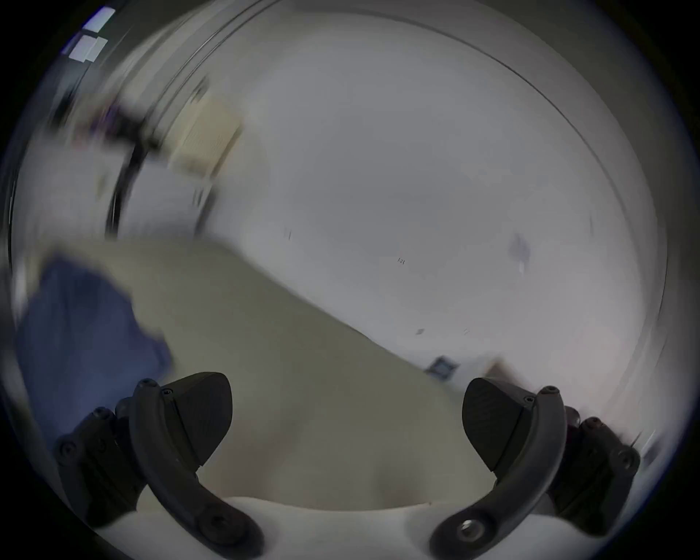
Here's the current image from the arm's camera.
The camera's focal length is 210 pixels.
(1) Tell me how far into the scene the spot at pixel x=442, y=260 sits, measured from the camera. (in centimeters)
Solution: Approximately 110.2 centimeters
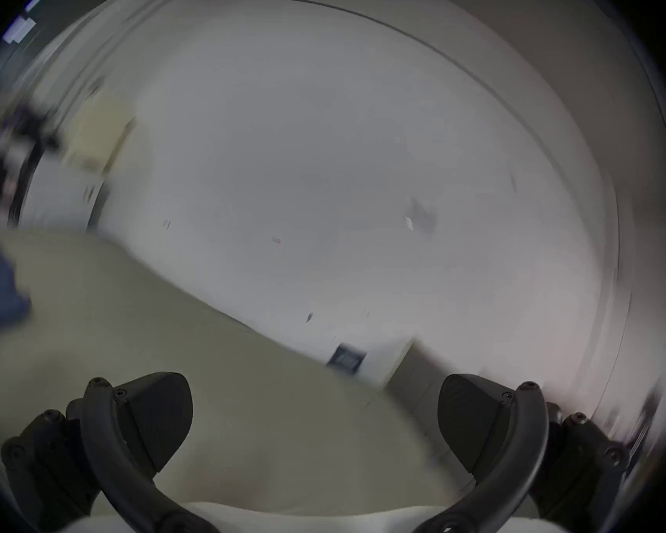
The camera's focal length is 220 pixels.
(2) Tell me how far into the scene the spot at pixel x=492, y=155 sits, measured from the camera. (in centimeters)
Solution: Approximately 129.4 centimeters
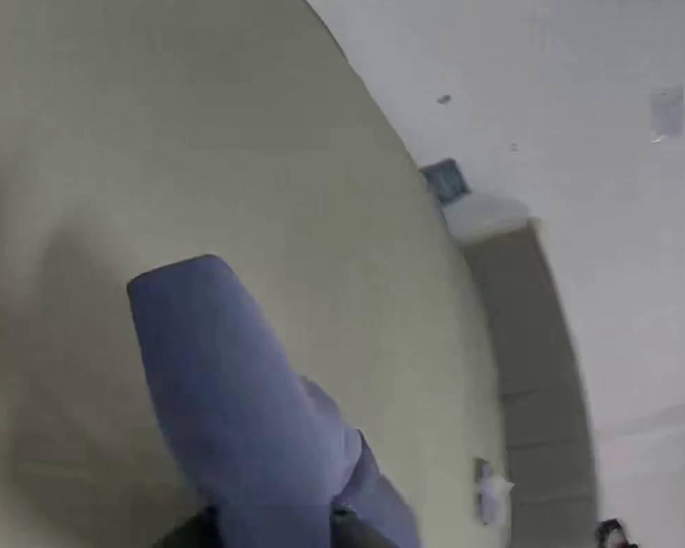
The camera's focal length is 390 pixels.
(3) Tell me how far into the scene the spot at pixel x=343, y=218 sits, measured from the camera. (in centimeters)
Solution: Approximately 55.7 centimeters
